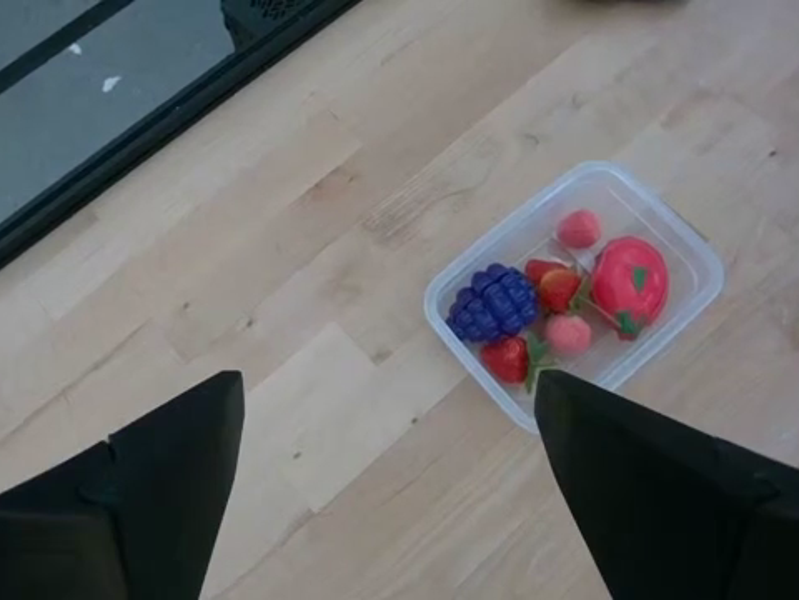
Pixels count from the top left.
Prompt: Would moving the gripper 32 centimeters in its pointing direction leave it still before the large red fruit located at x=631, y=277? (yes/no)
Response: No

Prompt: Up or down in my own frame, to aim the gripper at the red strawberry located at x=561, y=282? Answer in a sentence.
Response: To aim directly at the red strawberry located at x=561, y=282, the end effector must shift, in its own frame, down.

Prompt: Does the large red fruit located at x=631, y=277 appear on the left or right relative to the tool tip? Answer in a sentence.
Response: The large red fruit located at x=631, y=277 is positioned to the gripper's right.

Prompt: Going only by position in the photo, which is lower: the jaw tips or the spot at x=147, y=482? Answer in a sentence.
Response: In the photo, the spot at x=147, y=482 appears lower than the jaw tips.

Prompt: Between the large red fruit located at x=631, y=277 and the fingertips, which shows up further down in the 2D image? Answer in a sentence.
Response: The fingertips are further down in the 2D image.

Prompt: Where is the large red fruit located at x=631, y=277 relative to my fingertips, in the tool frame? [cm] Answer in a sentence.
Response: Measured from the fingertips in the gripper frame, the large red fruit located at x=631, y=277 lies 17.4 centimeters to the right, 4.6 centimeters down and 23.6 centimeters forward.

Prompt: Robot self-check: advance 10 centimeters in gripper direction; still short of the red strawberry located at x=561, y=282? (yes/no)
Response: Yes

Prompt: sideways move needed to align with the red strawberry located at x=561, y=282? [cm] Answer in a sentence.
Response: The horizontal offset in the image from the tool tip to the red strawberry located at x=561, y=282 is 13.1 centimeters to the right.

